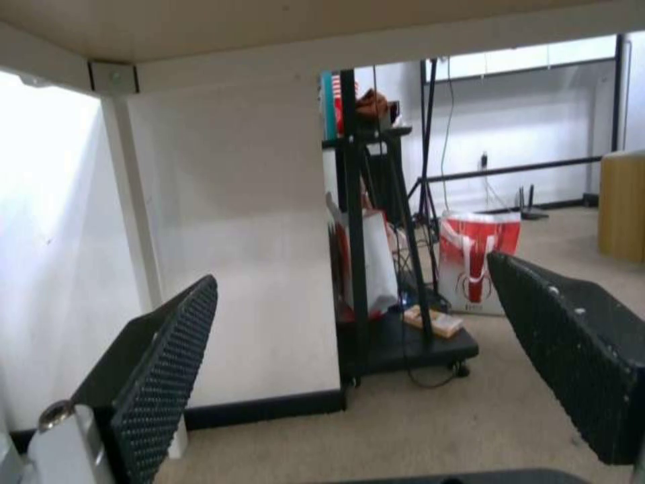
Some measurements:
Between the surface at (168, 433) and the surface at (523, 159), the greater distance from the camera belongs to the surface at (523, 159).
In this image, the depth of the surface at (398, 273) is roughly 145.8 centimeters.
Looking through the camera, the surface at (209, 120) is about 79.5 centimeters away.
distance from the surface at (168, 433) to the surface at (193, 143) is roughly 79.9 centimeters
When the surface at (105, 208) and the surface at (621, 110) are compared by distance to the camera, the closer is the surface at (105, 208).
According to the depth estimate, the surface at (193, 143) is 80.3 centimeters from the camera.
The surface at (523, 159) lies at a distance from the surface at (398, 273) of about 222.8 centimeters.
